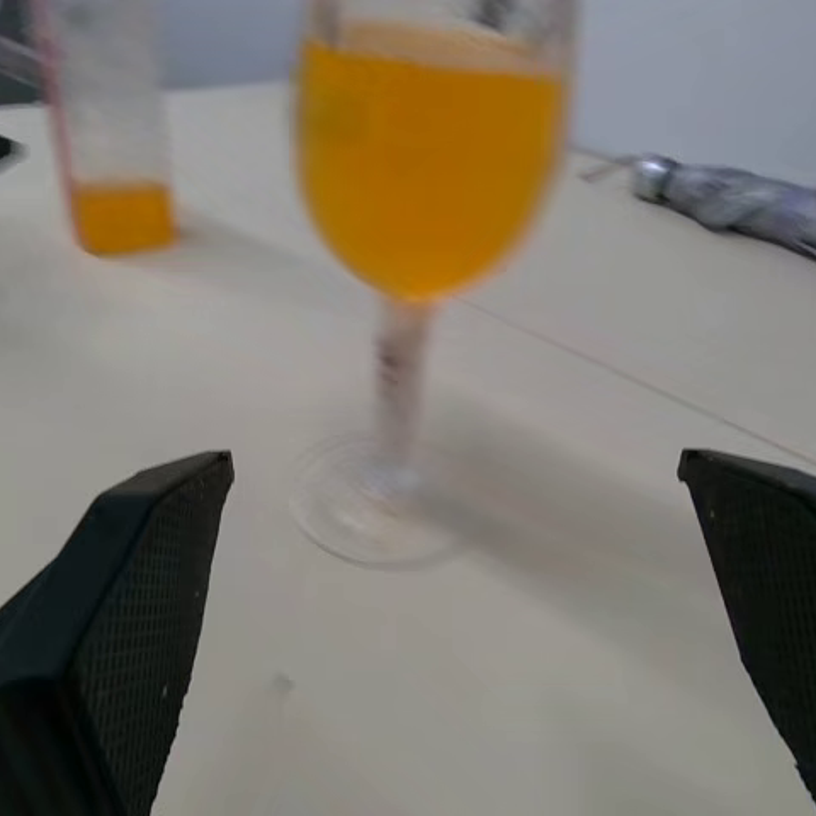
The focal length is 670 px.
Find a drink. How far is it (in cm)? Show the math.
Location: (116, 216)
Edge pixels: (73, 220), (171, 215)
Size in pixels = sqrt((171 - 73)^2 + (220 - 215)^2) = 98 px
Physical size: about 5.5 cm
Distance from the camera = focal length * physical size / size in pixels = 670 * 5.5 / 98 = 37.6 cm
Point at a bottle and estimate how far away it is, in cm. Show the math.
Location: (97, 43)
Edge pixels: (53, 129), (165, 118)
Size in pixels = sqrt((165 - 53)^2 + (129 - 118)^2) = 113 px
Physical size: about 5.8 cm
Distance from the camera = focal length * physical size / size in pixels = 670 * 5.8 / 113 = 34.4 cm
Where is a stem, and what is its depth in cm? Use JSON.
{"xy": [407, 322], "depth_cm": 19.0}
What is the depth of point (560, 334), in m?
0.358
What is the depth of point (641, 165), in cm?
57.6
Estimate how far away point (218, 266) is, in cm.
39.1
